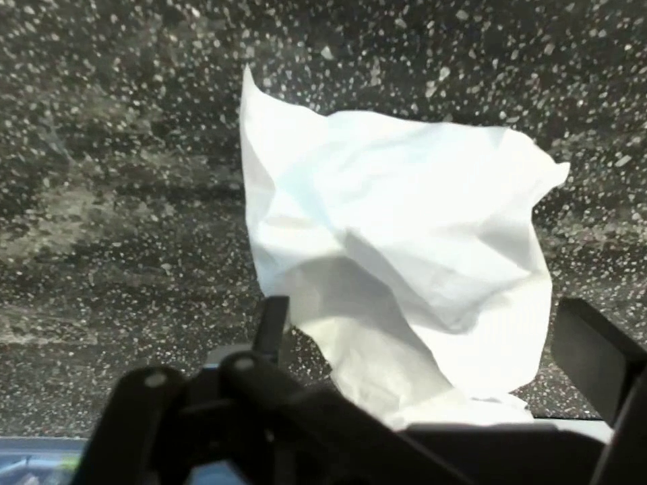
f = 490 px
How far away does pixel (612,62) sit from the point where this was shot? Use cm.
Around 16.0cm.
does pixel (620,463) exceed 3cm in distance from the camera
Yes.
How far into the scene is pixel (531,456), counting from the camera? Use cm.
Around 8.3cm.
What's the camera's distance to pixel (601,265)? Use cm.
Around 21.4cm.
